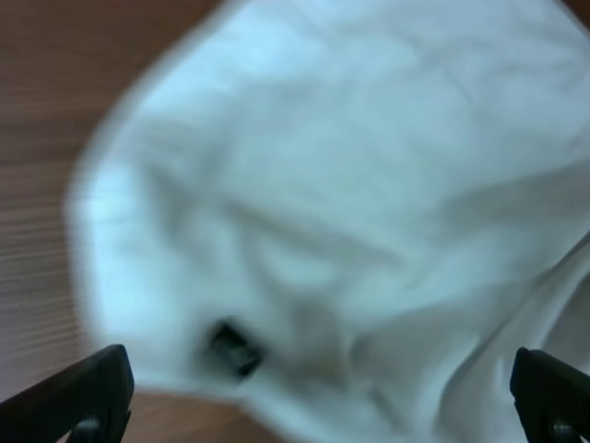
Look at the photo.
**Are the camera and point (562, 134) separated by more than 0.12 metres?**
Yes

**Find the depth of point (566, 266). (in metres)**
I'd say 0.156 metres.

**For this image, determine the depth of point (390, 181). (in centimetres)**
I'd estimate 14.8 centimetres.

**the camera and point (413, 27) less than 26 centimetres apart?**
Yes

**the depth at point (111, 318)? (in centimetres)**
Roughly 12.8 centimetres.

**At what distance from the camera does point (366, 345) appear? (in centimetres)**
Around 14.0 centimetres.

